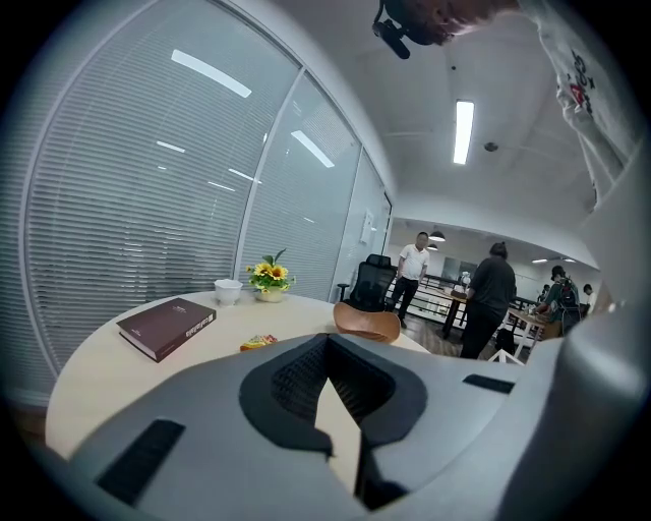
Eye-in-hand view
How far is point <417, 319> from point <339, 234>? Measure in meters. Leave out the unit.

2.71

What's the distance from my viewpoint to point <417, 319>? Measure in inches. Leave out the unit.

113

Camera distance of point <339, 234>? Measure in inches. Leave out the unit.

63

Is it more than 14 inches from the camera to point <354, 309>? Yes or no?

Yes

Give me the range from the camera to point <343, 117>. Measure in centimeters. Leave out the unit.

119

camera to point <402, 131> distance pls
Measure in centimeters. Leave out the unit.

208

